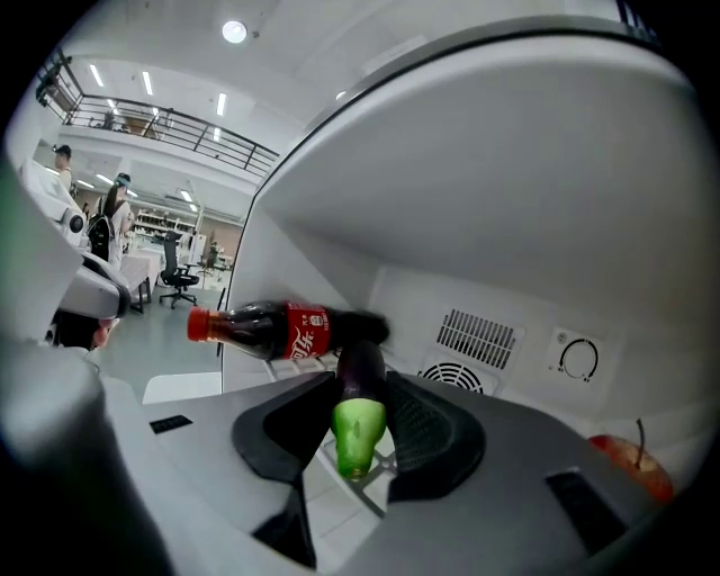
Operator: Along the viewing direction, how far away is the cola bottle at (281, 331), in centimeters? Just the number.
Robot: 14.0
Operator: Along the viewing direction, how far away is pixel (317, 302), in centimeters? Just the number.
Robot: 22.3
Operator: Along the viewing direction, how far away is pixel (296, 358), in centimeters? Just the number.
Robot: 15.5
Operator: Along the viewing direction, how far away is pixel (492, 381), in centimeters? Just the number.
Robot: 14.7
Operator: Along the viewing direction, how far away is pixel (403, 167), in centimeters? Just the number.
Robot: 5.1
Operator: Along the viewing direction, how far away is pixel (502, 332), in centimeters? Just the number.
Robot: 15.2
